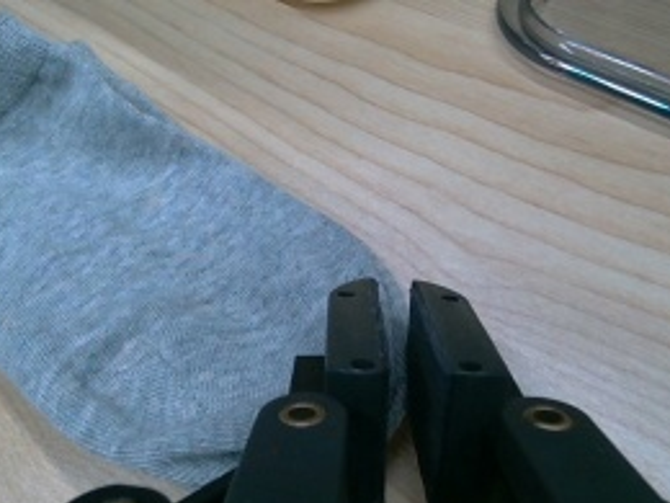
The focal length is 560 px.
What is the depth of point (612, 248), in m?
0.127
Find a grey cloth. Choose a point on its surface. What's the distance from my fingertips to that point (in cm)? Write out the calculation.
Where the fingertips would meet: pixel (391, 342), depth ≈ 11.2 cm
Grey cloth: pixel (104, 251), depth ≈ 12.8 cm
Forward = object depth − fingertip depth = 12.8 − 11.2 = 1.6 cm
Right of the fingertips ≈ -6.4 cm
Down from the fingertips ≈ -2.0 cm
Straight-line distance = √(forward² + right² + down²) = √(1.6² + (-6.4)² + (-2.0)²) = 6.9 cm
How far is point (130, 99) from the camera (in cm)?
15.4
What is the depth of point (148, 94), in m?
0.166
